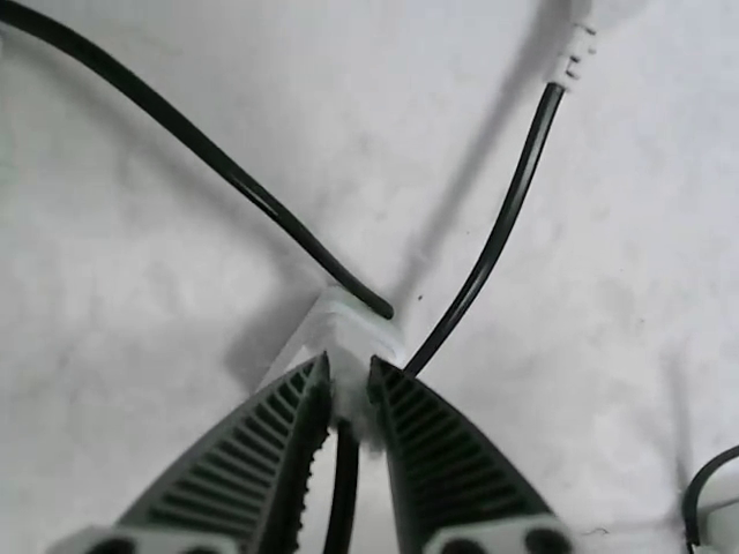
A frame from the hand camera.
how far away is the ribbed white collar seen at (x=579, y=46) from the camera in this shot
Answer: 0.134 meters.
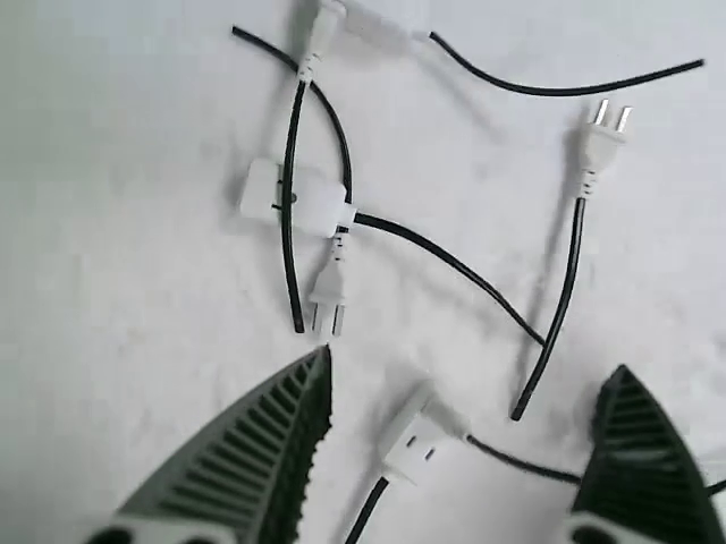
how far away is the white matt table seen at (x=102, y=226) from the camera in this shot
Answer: 0.252 meters.
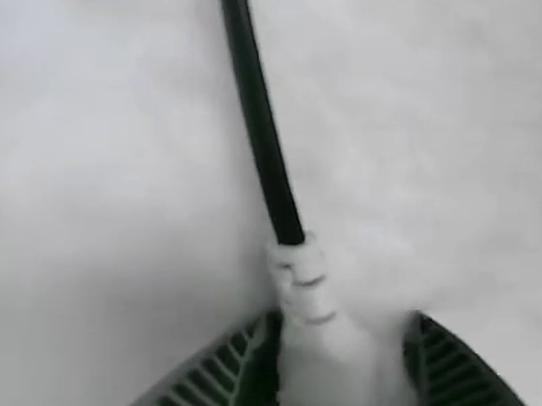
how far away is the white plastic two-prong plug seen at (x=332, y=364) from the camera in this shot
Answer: 0.119 meters.
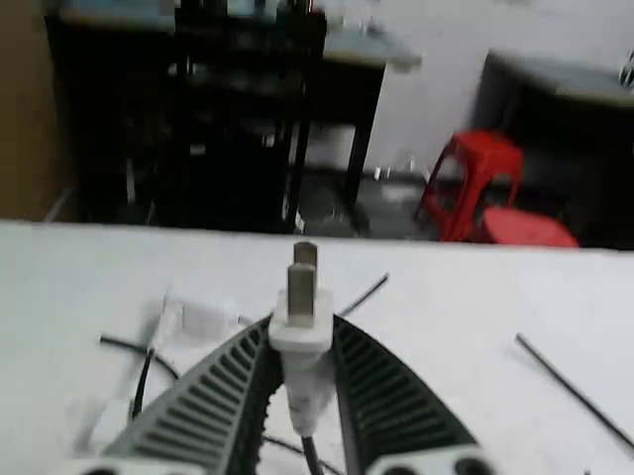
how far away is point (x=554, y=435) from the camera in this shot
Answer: 0.304 meters.
